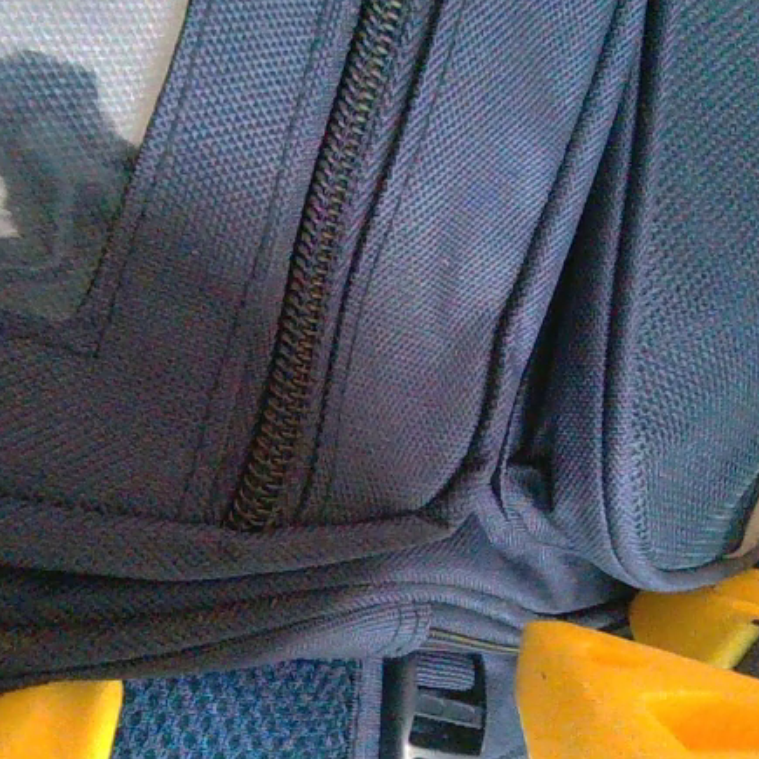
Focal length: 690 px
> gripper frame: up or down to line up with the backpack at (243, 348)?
up
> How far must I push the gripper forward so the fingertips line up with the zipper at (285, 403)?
1.1 cm
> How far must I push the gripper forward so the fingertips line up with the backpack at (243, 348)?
1.0 cm
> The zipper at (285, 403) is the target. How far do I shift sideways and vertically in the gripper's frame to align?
0.4 cm to the left, 3.3 cm up
